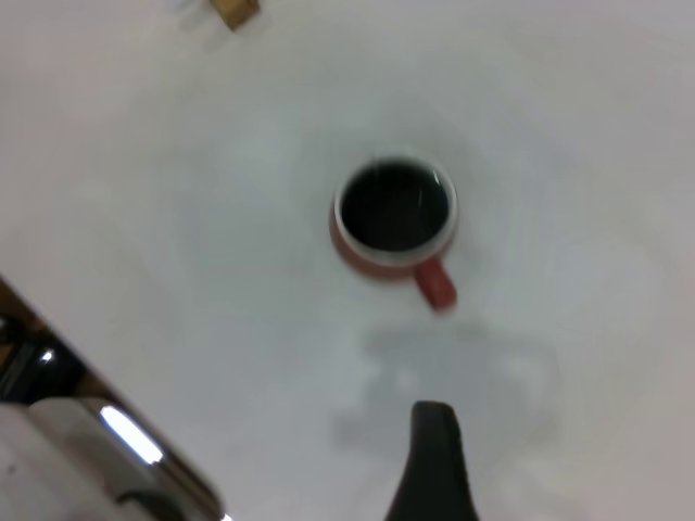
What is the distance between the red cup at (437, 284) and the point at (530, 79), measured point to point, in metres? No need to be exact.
0.20
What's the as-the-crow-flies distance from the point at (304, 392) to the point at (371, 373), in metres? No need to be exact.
0.05
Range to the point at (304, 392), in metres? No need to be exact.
0.52
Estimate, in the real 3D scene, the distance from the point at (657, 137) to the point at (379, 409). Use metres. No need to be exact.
0.31
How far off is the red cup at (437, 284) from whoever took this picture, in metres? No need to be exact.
0.48
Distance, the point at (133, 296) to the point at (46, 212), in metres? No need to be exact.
0.10
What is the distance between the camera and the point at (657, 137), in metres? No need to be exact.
0.54
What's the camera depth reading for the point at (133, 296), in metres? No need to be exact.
0.53
